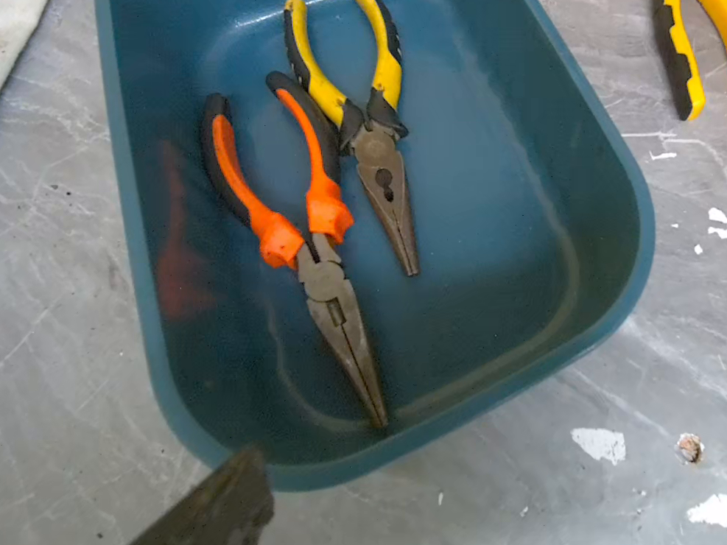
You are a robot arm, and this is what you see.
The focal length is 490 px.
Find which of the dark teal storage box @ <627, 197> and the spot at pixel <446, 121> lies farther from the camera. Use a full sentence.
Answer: Of the dark teal storage box @ <627, 197> and the spot at pixel <446, 121>, the one farther from the camera is the spot at pixel <446, 121>.
